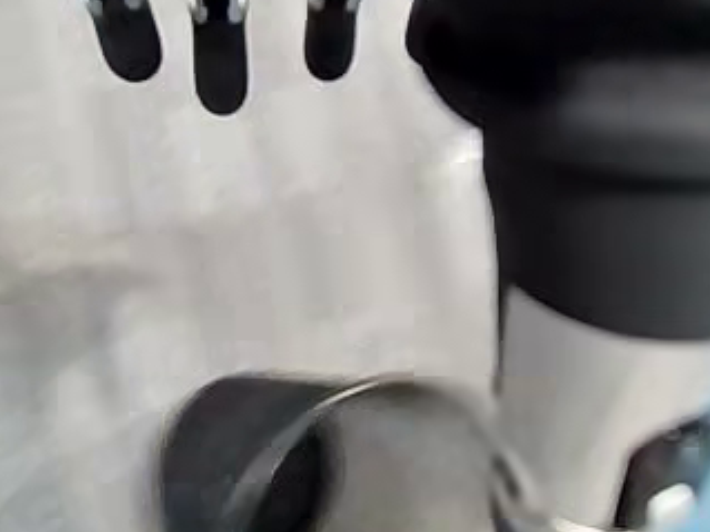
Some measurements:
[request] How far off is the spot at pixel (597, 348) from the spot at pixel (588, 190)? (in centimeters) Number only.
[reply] 1.7
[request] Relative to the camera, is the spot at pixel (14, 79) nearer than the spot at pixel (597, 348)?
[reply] No
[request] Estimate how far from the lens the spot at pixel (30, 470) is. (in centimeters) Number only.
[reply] 50.2
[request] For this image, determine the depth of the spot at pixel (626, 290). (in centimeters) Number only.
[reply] 6.2
